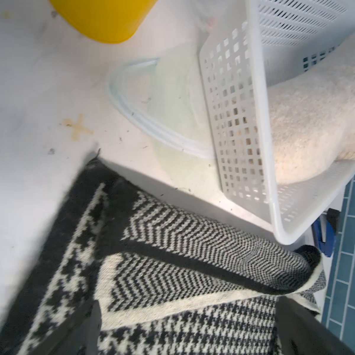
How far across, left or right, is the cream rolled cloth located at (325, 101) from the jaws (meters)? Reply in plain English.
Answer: Compared with the fingertips, the cream rolled cloth located at (325, 101) sits off to the side by 0.179 m right.
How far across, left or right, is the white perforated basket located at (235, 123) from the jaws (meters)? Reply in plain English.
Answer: Compared with the fingertips, the white perforated basket located at (235, 123) sits off to the side by 0.050 m right.
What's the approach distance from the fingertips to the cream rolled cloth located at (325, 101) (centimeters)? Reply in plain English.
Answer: Projected onto the approach axis, the distance from the fingertips to the cream rolled cloth located at (325, 101) comes to 21.6 cm.
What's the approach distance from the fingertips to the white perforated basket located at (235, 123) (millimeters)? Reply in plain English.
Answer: The gripper's remaining advance to be level with the white perforated basket located at (235, 123) is 157 mm.
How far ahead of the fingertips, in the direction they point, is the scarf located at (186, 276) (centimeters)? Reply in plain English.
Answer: Only counting the approach direction, the scarf located at (186, 276) is forward of the fingertip plane by 11.8 cm.
